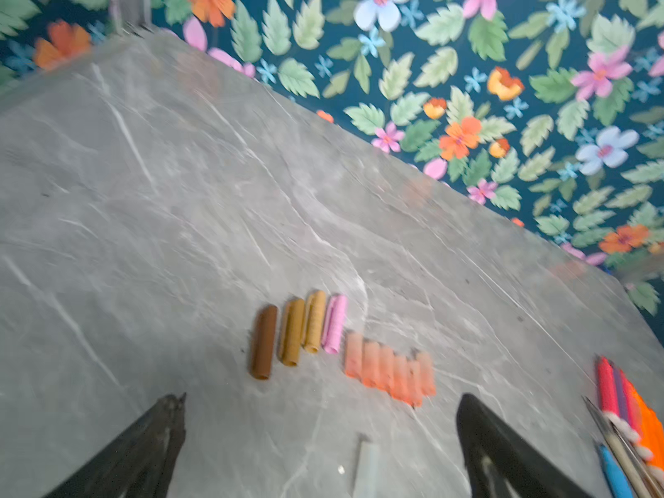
farther from viewpoint the surface at [269, 474] vs the surface at [526, 23]	surface at [526, 23]
the surface at [80, 303] camera distance (m)	0.190
camera range to the surface at [84, 144] (m)	0.261
larger camera distance the surface at [77, 146] or the surface at [41, 28]	surface at [41, 28]
